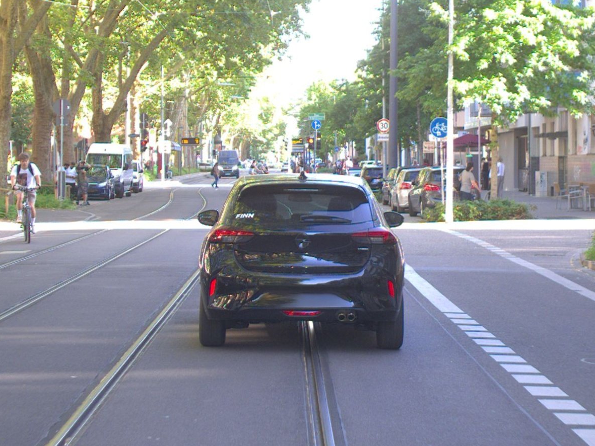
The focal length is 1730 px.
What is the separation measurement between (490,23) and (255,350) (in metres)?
35.0

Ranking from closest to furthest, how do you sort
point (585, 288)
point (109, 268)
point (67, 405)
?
point (67, 405) → point (585, 288) → point (109, 268)

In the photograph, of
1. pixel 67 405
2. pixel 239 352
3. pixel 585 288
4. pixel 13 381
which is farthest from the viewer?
pixel 585 288

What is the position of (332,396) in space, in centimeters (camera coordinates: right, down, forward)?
(23, 115, 1152)

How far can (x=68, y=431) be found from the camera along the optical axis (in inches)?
394

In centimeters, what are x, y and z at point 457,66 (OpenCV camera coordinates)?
(445, -430, 4780)

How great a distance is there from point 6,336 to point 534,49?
3381 cm

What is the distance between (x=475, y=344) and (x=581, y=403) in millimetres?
3714

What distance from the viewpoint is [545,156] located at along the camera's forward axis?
78.8 m

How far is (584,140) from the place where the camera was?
65.5 m

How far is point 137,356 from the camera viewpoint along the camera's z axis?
1374cm

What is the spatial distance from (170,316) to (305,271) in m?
4.19

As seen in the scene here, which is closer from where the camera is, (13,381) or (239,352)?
(13,381)

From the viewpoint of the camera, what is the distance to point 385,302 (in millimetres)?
13473

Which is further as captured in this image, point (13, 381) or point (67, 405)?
point (13, 381)

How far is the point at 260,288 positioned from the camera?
1342 cm

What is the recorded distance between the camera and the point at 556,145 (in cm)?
7276

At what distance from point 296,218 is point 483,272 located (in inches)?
482

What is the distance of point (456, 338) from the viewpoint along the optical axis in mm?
15781

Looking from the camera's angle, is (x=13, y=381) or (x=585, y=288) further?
(x=585, y=288)

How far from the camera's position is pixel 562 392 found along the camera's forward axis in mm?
12118

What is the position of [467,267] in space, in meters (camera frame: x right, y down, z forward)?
(2.58, 0.67, 26.23)

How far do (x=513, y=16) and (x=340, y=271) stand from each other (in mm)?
33757
